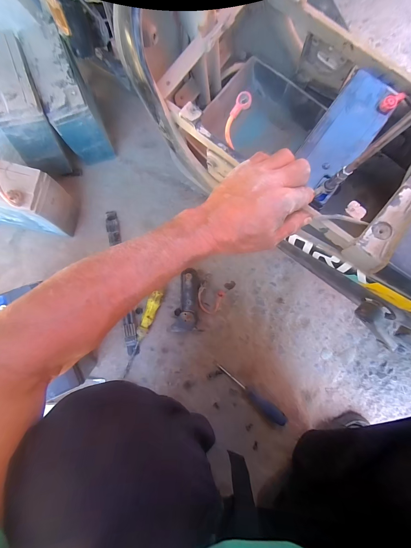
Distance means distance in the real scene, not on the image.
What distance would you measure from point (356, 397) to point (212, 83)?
27.27 inches

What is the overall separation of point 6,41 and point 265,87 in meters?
0.465

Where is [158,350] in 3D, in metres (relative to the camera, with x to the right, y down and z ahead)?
(-0.103, 0.169, 0.543)

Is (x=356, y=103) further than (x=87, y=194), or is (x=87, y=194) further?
(x=87, y=194)

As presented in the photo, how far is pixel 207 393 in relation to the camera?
20.93 inches

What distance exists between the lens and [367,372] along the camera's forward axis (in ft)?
1.834

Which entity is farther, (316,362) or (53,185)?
(316,362)

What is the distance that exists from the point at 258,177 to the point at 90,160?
487 millimetres

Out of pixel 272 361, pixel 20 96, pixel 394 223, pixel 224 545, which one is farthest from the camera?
pixel 272 361

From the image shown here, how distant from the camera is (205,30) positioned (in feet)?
1.061

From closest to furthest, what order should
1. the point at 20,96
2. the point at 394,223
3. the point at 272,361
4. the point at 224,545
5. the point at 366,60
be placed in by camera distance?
the point at 224,545, the point at 394,223, the point at 366,60, the point at 20,96, the point at 272,361

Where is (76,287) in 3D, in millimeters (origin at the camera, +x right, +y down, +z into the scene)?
(-114, 12, 217)

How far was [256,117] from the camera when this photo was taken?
49.9 centimetres

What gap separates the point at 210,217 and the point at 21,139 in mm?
417

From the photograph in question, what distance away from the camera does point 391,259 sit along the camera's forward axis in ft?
0.922

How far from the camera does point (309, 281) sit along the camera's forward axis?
0.584m

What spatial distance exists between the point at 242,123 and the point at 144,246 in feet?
1.342

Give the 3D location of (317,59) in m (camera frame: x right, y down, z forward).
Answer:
(0.175, -0.335, 0.386)

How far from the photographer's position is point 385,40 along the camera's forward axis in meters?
0.691

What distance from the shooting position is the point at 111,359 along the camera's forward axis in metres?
0.536

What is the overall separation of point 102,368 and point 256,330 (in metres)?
0.348

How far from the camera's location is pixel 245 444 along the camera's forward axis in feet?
1.703
